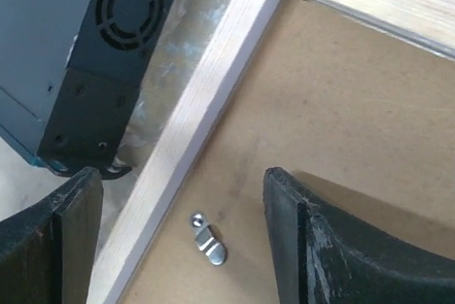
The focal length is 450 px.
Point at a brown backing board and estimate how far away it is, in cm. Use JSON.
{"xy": [353, 111], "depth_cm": 14.1}
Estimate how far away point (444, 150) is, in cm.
12.5
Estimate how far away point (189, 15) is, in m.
0.20
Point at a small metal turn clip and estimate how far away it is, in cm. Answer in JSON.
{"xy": [210, 245], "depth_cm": 16.7}
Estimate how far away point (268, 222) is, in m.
0.14
